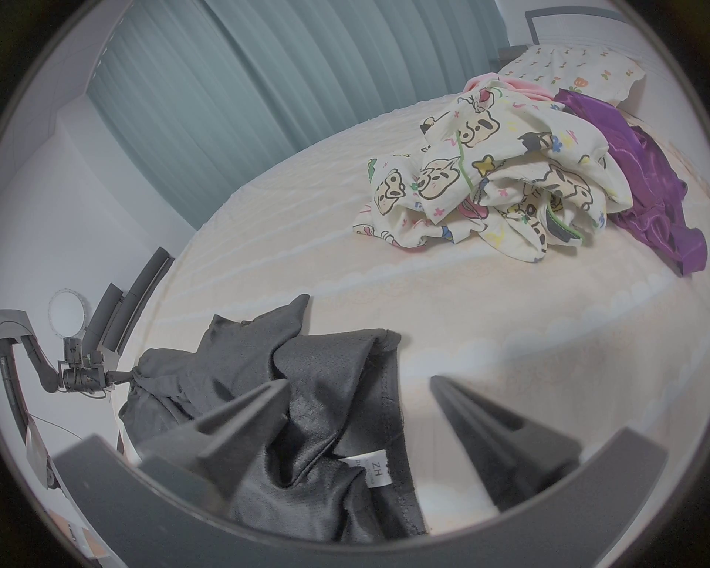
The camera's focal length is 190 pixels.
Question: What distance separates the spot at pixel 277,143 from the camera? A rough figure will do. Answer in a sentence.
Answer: From where the picture was taken, the spot at pixel 277,143 is about 118 centimetres away.

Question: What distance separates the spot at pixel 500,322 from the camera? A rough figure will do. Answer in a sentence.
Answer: From where the picture was taken, the spot at pixel 500,322 is about 10 centimetres away.

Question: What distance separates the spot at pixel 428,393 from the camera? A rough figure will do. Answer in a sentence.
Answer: From where the picture was taken, the spot at pixel 428,393 is about 9 centimetres away.

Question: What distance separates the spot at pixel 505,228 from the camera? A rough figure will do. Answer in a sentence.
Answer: From where the picture was taken, the spot at pixel 505,228 is about 12 centimetres away.

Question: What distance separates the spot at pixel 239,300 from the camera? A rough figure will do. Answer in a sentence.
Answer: From where the picture was taken, the spot at pixel 239,300 is about 23 centimetres away.

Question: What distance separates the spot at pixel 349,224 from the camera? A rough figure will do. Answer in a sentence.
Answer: From where the picture was taken, the spot at pixel 349,224 is about 22 centimetres away.

